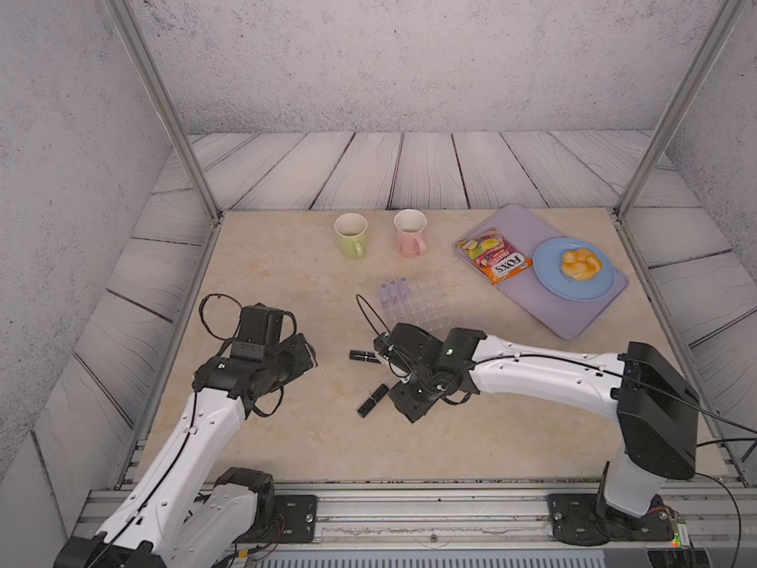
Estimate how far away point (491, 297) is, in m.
1.046
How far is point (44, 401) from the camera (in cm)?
67.0
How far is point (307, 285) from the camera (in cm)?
108.3
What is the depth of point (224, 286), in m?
1.082
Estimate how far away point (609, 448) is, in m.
0.830
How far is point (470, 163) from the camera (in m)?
1.148
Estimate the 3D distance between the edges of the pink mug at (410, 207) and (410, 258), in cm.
12.8
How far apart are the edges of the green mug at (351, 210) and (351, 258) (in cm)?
12.5
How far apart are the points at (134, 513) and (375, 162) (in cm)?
89.1
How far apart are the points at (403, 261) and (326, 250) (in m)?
0.210
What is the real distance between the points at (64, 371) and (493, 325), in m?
0.819
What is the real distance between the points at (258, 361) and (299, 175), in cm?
67.2
